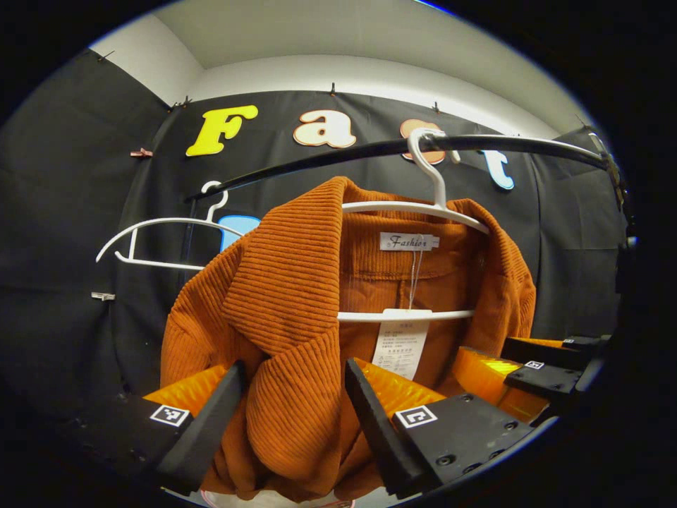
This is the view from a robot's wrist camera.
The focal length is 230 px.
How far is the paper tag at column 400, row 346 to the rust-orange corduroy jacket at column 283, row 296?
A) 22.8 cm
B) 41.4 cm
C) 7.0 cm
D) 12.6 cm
D) 12.6 cm
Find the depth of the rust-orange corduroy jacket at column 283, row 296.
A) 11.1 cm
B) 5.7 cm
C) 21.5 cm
A) 11.1 cm
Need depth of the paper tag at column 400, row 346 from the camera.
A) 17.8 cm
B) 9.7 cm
A) 17.8 cm
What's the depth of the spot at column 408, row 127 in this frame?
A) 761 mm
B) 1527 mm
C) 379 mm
A) 761 mm
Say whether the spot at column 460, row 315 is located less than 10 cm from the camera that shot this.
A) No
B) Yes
A) No
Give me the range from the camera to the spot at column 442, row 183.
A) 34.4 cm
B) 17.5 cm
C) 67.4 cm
B) 17.5 cm
